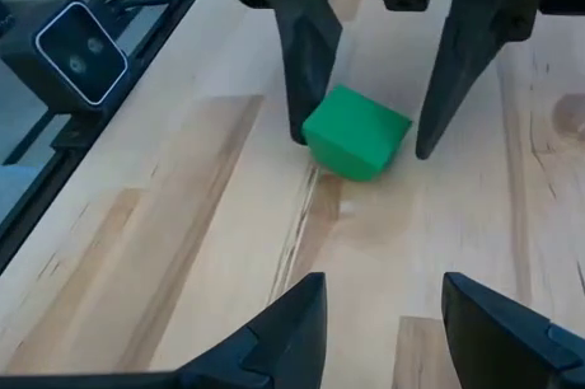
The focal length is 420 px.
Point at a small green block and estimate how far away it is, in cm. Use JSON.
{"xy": [356, 130], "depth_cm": 17.1}
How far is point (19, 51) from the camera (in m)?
0.20
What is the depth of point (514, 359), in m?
0.07
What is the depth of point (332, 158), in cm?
17.7
